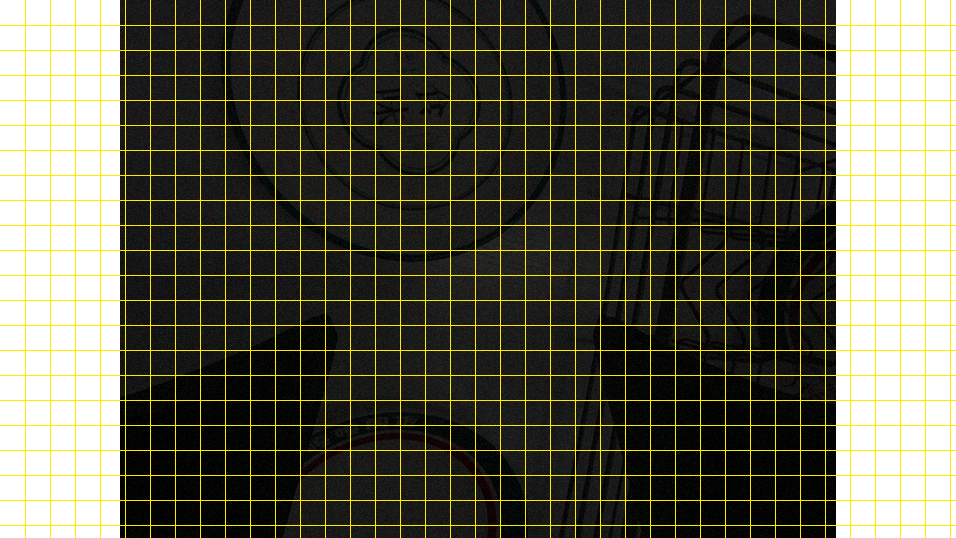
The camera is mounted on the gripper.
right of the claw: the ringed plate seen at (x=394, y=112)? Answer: no
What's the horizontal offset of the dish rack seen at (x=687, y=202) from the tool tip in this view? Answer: right 11.1 centimetres
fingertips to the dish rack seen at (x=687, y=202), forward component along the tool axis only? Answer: 8.4 centimetres
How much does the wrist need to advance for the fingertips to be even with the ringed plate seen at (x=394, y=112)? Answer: 16.7 centimetres
